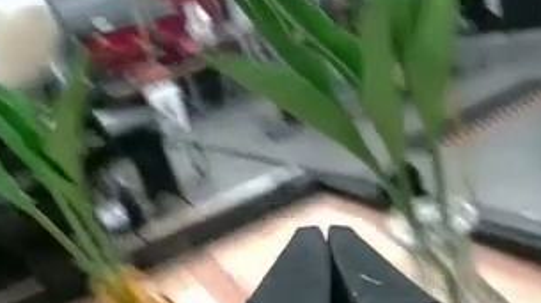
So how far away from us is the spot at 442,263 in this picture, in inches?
~11.6 inches

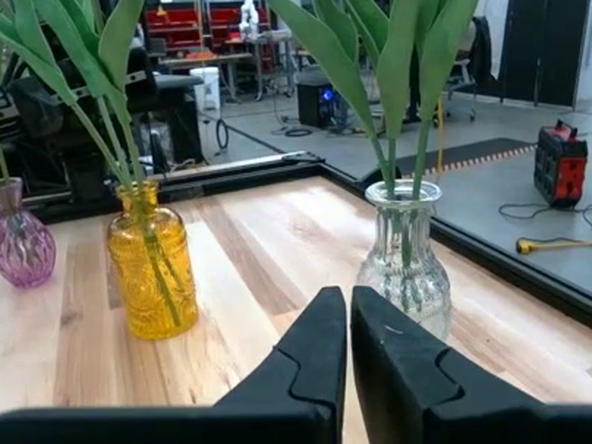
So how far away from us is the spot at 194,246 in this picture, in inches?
~22.7 inches

